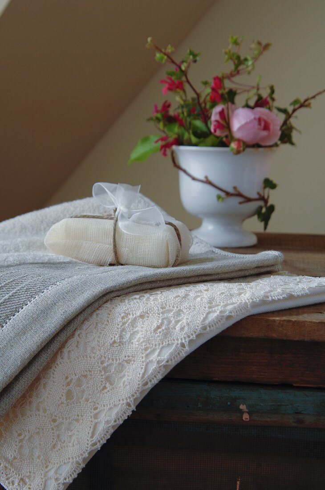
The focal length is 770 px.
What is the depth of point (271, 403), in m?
0.520
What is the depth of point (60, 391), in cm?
48.8
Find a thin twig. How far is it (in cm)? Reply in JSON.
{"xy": [221, 189], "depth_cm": 73.4}
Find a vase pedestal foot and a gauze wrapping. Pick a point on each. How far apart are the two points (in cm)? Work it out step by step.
Vase pedestal foot: pixel (225, 233), depth ~ 75.5 cm
Gauze wrapping: pixel (128, 245), depth ~ 57.6 cm
Difference across the image ~ 8.8 cm
Depth difference = 75.5 - 57.6 = 17.9 cm
Straight-line distance = sqrt(difference across the image**2 + depth difference**2) = sqrt(8.8**2 + 17.9**2) = 19.9 cm
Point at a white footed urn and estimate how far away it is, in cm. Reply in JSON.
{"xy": [225, 178], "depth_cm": 73.4}
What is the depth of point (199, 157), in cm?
73.6
